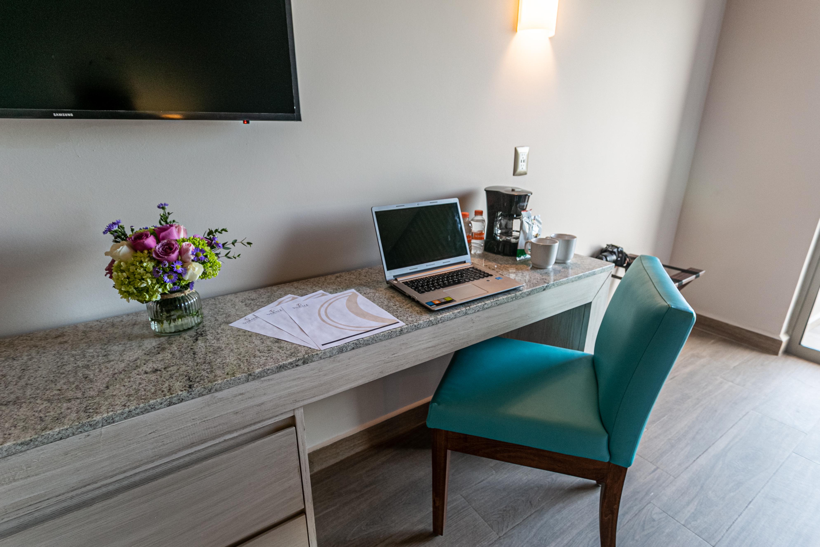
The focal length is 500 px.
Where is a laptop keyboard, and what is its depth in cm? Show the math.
Location: (446, 280)
Edge pixels: (404, 284), (492, 274)
Size in the image = √((492 - 404)² + (284 - 274)²) = 89 px
True size ≈ 24.7 cm
Depth = focal length × true size / size in the image = 500 × 24.7 / 89 = 138.8 cm
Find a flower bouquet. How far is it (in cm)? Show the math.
Location: (166, 269)
Edge pixels: (106, 254), (215, 275)
Size in the image = √((215 - 106)² + (275 - 254)²) = 111 px
True size ≈ 23.6 cm
Depth = focal length × true size / size in the image = 500 × 23.6 / 111 = 106.3 cm
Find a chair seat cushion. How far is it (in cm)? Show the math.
Location: (522, 397)
Edge pixels: (440, 382), (599, 415)
Size in the image = √((599 - 440)² + (415 - 382)²) = 162 px
True size ≈ 40.9 cm
Depth = focal length × true size / size in the image = 500 × 40.9 / 162 = 126.2 cm
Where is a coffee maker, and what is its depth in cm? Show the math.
Location: (504, 218)
Edge pixels: (499, 253), (508, 186)
Size in the image = √((508 - 499)² + (253 - 186)²) = 68 px
True size ≈ 22.2 cm
Depth = focal length × true size / size in the image = 500 × 22.2 / 68 = 163.2 cm
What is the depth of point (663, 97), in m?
2.19
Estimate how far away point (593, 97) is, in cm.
192.0
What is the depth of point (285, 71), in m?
1.21
